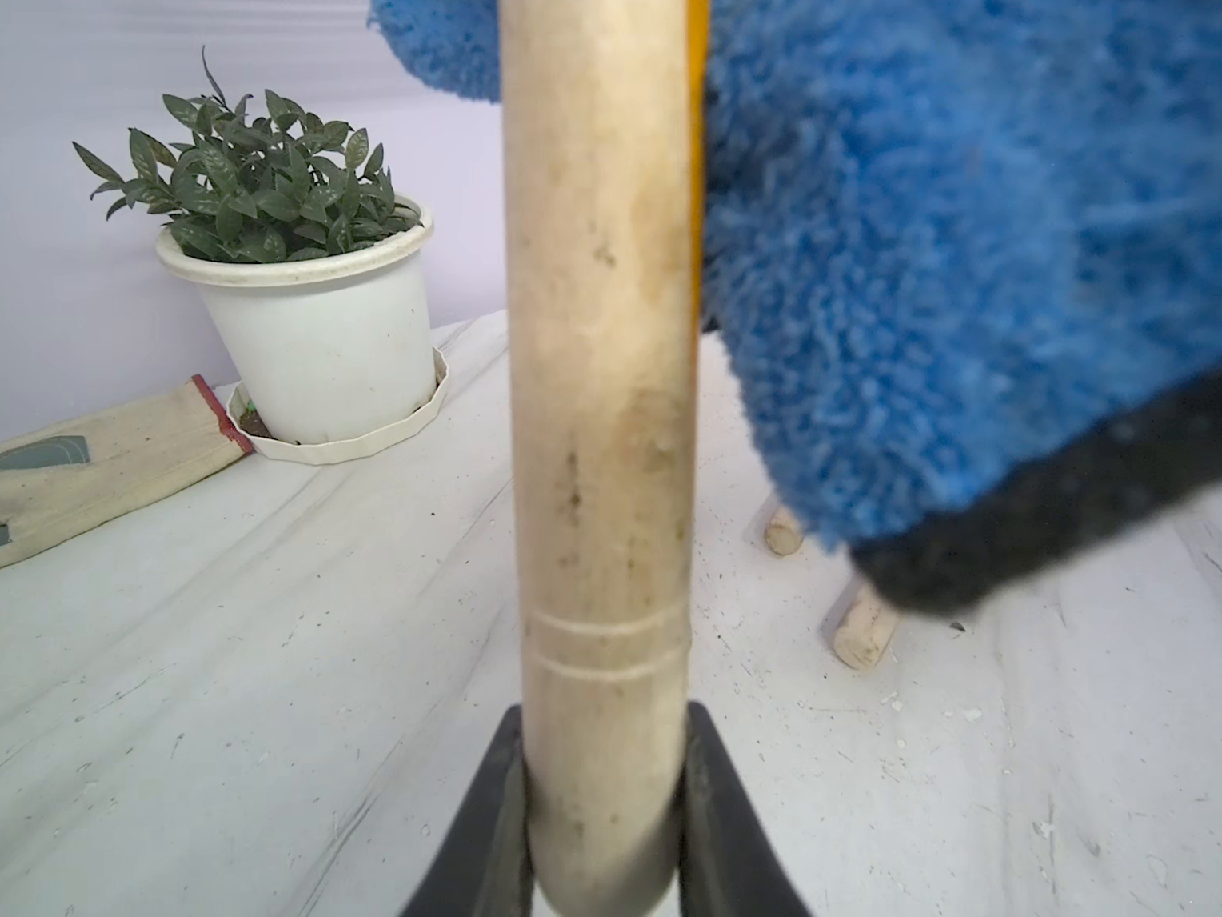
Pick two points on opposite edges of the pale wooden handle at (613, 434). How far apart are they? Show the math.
Physical size ≈ 2.1 cm
Edge pixels: (513, 438), (692, 432)
Apparent size = √((692 − 513)² + (438 − 432)²) = 179 px
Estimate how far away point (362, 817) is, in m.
0.23
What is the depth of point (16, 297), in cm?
39.1
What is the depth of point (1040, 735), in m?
0.26
